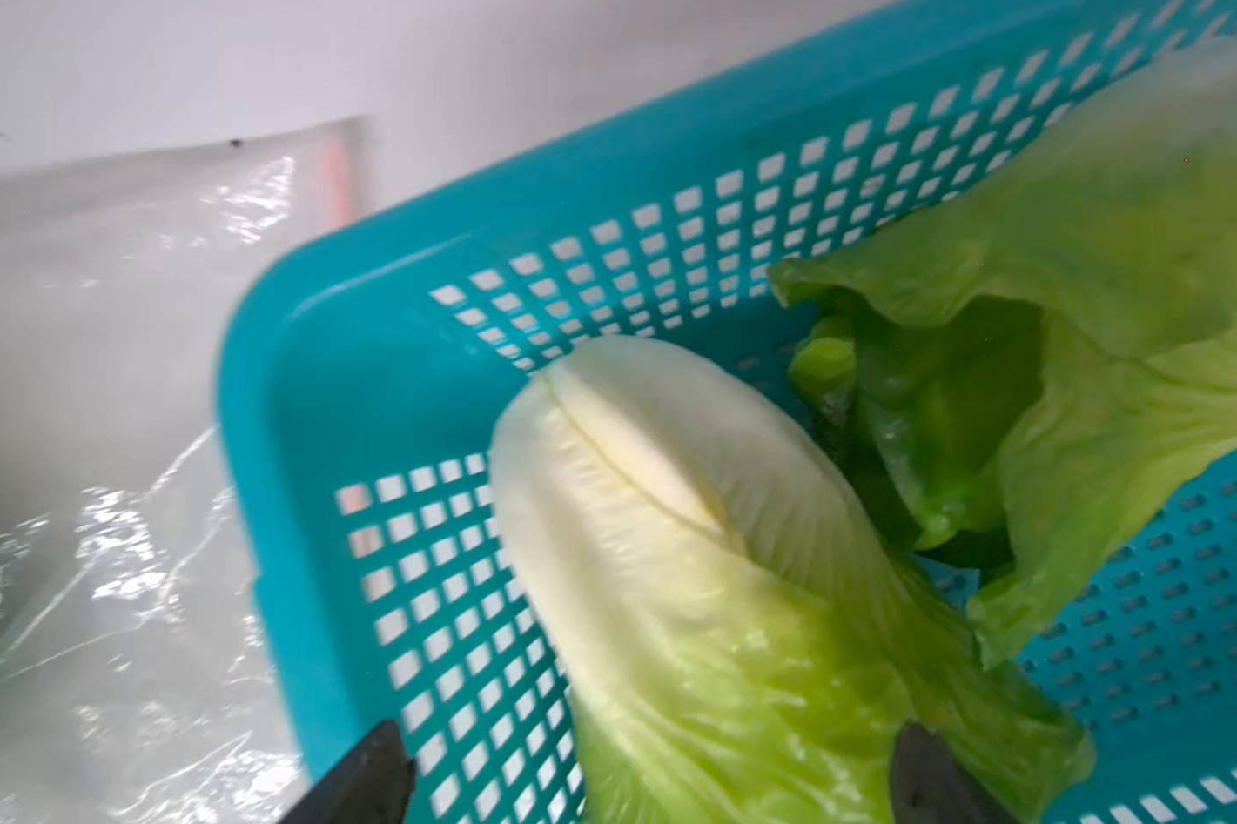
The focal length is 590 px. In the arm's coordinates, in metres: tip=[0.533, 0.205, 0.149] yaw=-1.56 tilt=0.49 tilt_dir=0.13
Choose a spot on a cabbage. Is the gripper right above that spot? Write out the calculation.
Cabbage: pixel (749, 642)
Spot straight below the gripper: (659, 648)
Error right in the image ≈ 0.022 m
Error up in the image ≈ 0.004 m
Image right, in the arm's axes = (cos(yaw), sin(yaw)) = (cos(-1.56), sin(-1.56)) = (0.011, -1.000)
Image up, in the arm's axes = (-sin(yaw), cos(yaw)) = (1.000, 0.011)
Move = error right · image right + error up · image up = 0.022 · (0.011, -1.000) + 0.004 · (1.000, 0.011) = (0.004, -0.022) m
Target = tip + move = (0.533, 0.205) + (0.004, -0.022) = (0.537, 0.183) m
Length of the move = √(0.004² + (-0.022)²) = 0.022 m
Lined up (within 0.02 m)? 0.022 ≥ 0.02, so no
